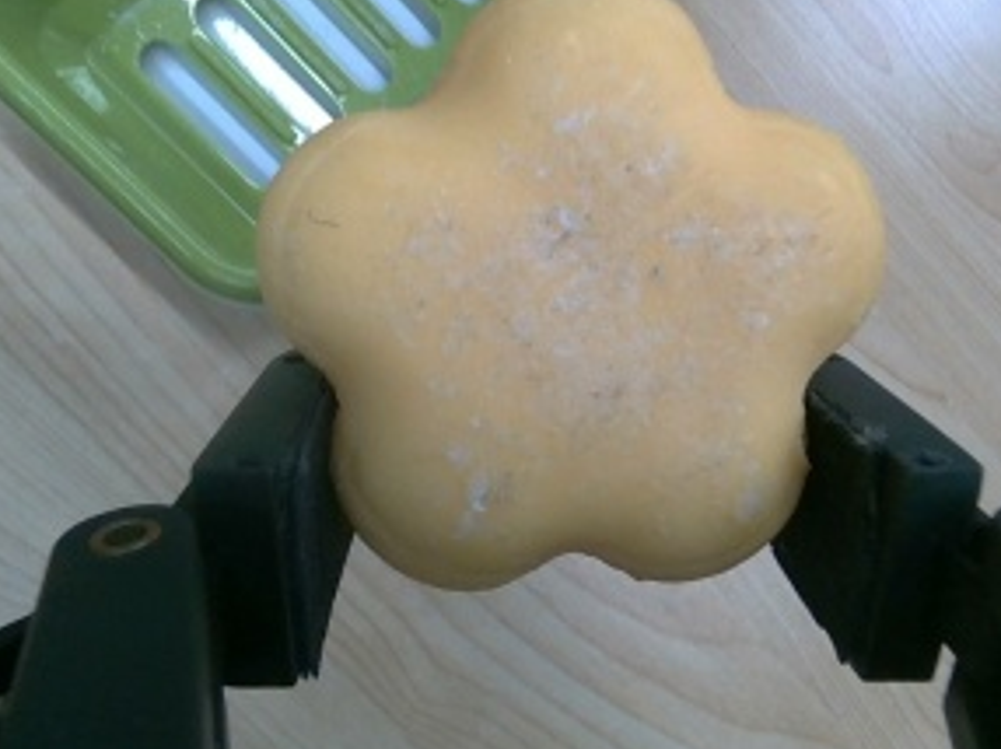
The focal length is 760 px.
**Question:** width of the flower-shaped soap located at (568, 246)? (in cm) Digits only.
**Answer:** 5.9

